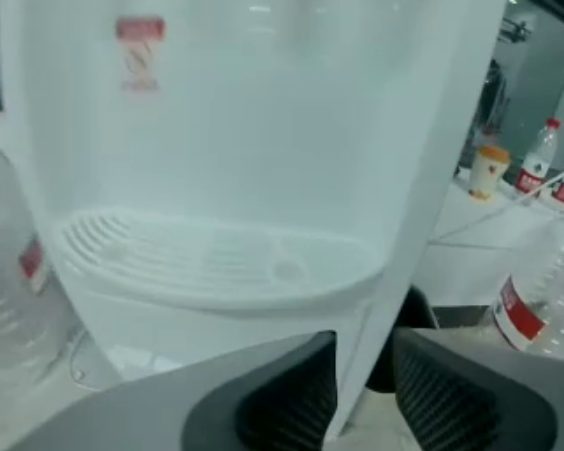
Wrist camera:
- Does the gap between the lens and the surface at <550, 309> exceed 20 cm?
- Yes
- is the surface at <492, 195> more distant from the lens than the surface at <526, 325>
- Yes
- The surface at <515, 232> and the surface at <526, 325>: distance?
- 23.7 cm
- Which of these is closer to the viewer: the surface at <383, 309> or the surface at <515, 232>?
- I'd say the surface at <383, 309>.
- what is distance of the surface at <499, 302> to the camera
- The depth is 47.9 cm.
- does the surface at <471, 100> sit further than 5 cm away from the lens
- Yes
